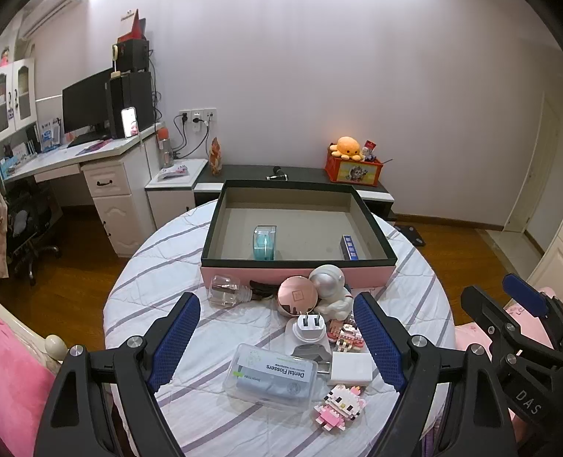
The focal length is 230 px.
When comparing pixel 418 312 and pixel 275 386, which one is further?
pixel 418 312

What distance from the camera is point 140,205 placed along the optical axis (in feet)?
3.558

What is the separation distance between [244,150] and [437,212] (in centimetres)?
181.9

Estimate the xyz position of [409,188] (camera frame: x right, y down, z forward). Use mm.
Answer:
(1067, -339, 1659)

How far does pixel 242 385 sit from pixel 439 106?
195.5cm

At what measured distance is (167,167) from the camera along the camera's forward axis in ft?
4.257

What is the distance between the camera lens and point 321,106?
50.50 inches

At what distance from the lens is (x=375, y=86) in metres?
1.191

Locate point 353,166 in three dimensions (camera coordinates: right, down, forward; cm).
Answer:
(43.8, -38.2, 130.5)

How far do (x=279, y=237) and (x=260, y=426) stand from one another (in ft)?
1.003

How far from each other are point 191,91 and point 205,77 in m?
0.129

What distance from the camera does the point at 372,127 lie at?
1366 millimetres

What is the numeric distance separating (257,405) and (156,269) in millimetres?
255

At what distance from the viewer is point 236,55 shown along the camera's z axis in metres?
1.043

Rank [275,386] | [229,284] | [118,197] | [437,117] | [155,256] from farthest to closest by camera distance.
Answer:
[437,117], [118,197], [155,256], [229,284], [275,386]

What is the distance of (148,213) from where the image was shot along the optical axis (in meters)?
1.196

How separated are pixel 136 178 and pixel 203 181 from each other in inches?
15.55

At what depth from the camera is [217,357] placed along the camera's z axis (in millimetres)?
228

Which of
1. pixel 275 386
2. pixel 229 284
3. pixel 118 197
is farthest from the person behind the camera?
pixel 118 197

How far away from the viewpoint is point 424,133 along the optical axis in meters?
1.376

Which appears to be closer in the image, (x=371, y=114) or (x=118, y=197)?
(x=118, y=197)

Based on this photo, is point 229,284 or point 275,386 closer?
point 275,386

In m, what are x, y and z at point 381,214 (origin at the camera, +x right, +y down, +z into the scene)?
(0.629, -0.091, 1.332)
